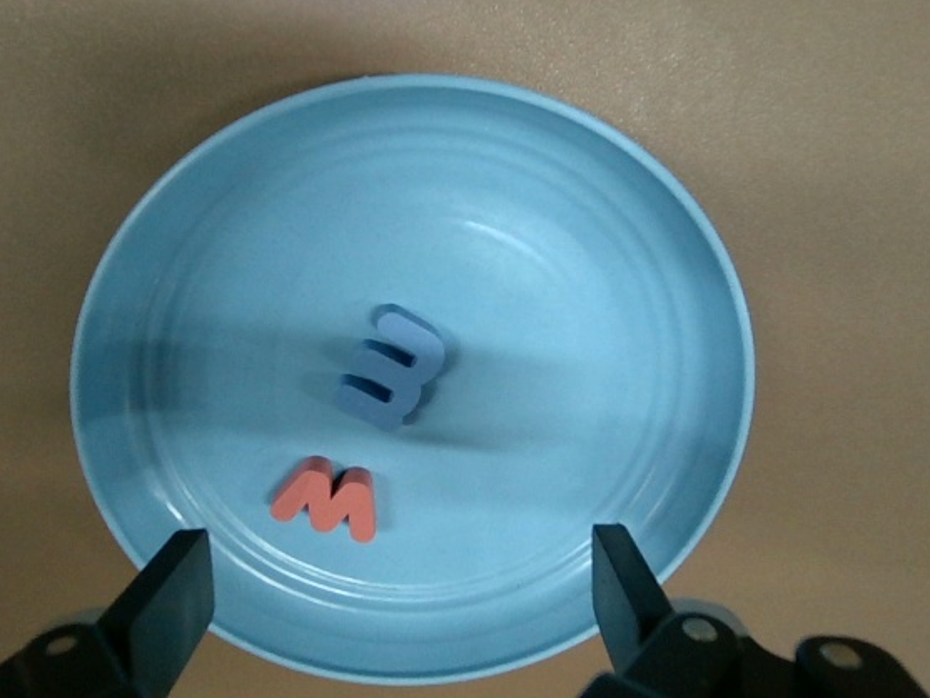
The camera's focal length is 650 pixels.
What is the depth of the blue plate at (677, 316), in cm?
18.4
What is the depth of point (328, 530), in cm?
21.4
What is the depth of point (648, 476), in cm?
21.5
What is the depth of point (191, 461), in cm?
20.5
